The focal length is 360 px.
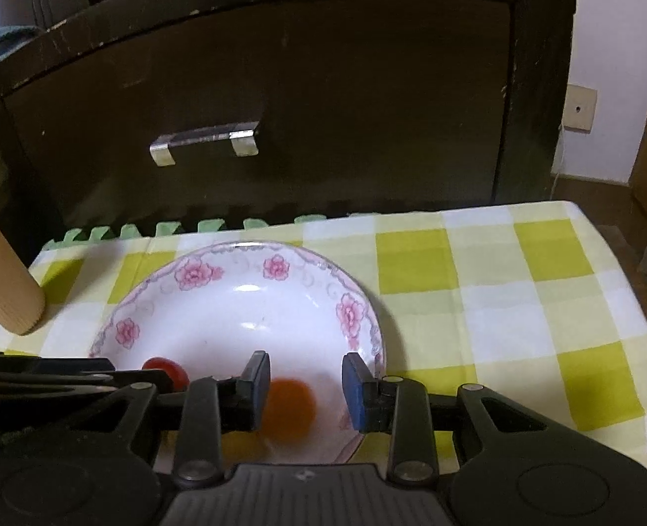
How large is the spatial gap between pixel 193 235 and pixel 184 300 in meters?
0.09

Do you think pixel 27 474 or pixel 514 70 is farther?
pixel 514 70

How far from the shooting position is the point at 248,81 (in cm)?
23.2

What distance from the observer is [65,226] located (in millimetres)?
349

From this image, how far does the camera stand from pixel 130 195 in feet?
1.02

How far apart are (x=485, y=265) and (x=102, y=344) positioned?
26.4cm

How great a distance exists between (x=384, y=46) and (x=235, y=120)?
0.12 meters

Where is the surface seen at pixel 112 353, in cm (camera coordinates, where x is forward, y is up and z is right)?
(20.6, -5.8, -13.6)

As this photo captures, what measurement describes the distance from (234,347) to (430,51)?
227 millimetres

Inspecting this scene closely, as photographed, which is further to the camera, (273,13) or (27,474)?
(273,13)

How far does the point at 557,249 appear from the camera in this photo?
239 mm

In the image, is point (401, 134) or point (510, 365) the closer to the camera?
point (510, 365)

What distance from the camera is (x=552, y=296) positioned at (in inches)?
8.52

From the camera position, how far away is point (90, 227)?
34.5 cm

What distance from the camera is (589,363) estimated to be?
18.0cm

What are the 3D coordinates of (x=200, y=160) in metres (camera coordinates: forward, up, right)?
(0.263, 0.079, -0.093)

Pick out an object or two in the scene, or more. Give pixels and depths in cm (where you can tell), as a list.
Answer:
- red tomato (175,374)
- metal handle (244,143): 24.8 cm
- orange fruit (289,409): 16.7 cm

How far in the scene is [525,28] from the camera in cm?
17.7
